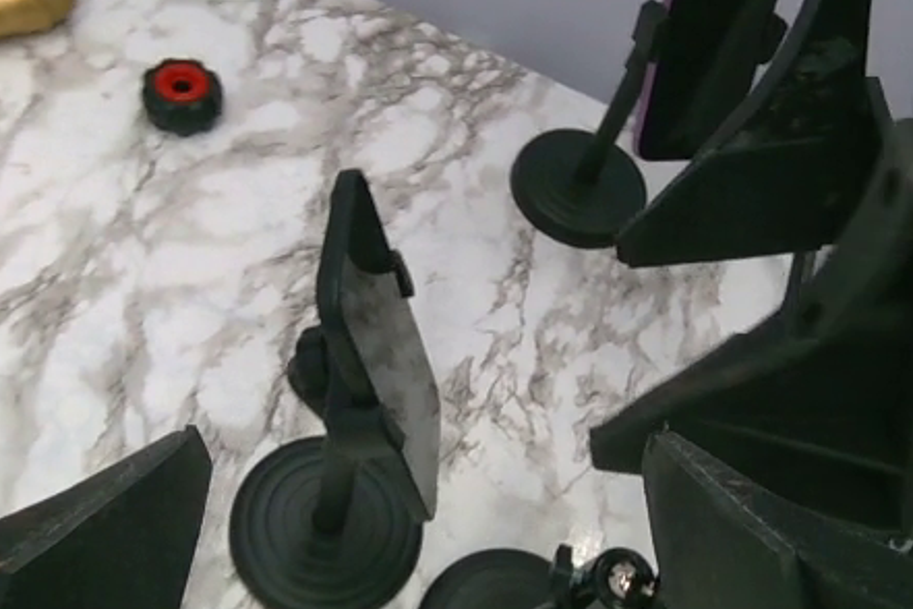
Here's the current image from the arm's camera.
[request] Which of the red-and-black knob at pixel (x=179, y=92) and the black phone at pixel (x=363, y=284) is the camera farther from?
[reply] the red-and-black knob
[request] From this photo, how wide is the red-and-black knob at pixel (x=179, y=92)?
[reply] 5.4 centimetres
